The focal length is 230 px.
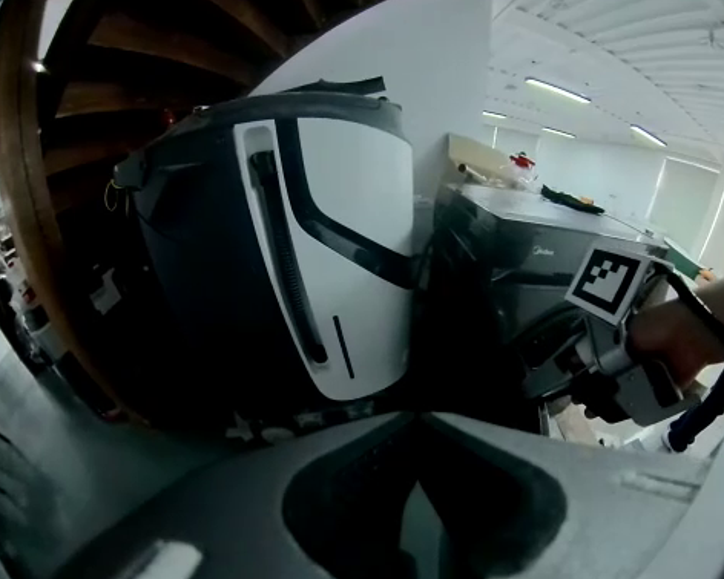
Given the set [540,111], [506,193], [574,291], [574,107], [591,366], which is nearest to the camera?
[591,366]

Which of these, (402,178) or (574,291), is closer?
(574,291)

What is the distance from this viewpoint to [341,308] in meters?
0.56

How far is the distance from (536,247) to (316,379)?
2.123 ft

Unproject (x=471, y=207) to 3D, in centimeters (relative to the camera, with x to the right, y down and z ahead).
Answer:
(24.0, -19.0, 46.6)

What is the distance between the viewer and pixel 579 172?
368.5cm

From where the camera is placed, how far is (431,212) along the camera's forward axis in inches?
50.03

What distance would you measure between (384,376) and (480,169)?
4.836ft

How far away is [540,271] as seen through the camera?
367 mm

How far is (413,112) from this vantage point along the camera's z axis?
1.33 metres

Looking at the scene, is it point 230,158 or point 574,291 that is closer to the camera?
point 574,291

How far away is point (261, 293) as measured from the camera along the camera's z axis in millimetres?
506

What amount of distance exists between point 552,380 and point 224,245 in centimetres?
57.1

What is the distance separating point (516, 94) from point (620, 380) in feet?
16.64

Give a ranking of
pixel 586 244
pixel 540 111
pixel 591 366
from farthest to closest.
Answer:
pixel 540 111 → pixel 586 244 → pixel 591 366

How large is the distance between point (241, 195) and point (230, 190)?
0.02 metres

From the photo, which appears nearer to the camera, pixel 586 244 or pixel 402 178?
pixel 586 244

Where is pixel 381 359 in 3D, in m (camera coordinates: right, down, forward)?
(0.054, 0.212, 0.681)

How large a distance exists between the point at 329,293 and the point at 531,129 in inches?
241.03

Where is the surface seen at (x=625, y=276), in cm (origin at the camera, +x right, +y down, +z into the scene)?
(20.9, -1.4, 11.2)

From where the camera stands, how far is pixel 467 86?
1.21m

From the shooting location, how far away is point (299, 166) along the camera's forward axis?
40.3cm

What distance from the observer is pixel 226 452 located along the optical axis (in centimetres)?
75.0
